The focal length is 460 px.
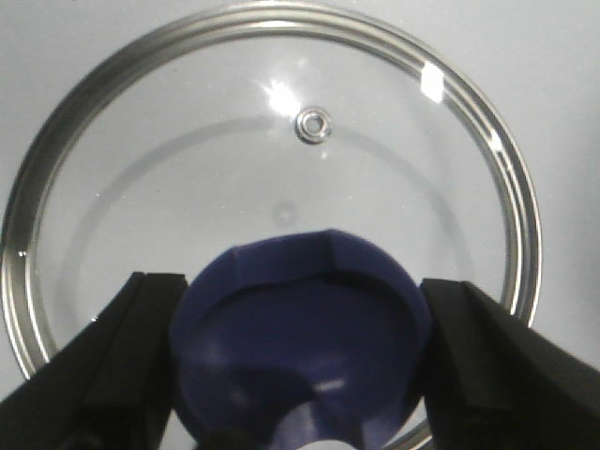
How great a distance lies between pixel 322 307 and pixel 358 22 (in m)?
0.098

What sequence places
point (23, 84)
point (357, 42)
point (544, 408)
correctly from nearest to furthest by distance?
point (544, 408) → point (357, 42) → point (23, 84)

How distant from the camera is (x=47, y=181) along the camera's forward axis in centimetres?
13.7

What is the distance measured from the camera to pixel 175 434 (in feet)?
0.617

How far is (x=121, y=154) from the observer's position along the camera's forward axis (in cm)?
18.2

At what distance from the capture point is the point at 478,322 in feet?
0.313

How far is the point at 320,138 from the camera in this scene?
18.6 cm

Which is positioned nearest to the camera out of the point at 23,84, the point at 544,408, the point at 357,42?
the point at 544,408

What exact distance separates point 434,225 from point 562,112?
71 mm

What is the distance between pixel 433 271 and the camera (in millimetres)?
195

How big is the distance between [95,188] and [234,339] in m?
0.120

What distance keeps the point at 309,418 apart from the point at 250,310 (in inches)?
0.94

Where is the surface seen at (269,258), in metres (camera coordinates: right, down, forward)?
(-0.006, 0.010, 0.087)

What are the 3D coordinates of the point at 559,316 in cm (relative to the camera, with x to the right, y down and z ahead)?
(11.2, 4.9, 20.1)

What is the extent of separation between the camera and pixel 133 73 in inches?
5.45

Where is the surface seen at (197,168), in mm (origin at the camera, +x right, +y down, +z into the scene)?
(-42, -14, 184)

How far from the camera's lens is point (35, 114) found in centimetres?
17.8

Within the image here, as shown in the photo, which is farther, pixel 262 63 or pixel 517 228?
pixel 262 63

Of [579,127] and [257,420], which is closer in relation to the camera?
[257,420]

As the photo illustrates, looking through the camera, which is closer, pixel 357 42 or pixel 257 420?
pixel 257 420

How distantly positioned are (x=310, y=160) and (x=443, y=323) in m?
0.105

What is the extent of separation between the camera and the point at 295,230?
0.189 metres

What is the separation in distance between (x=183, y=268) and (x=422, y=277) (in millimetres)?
99
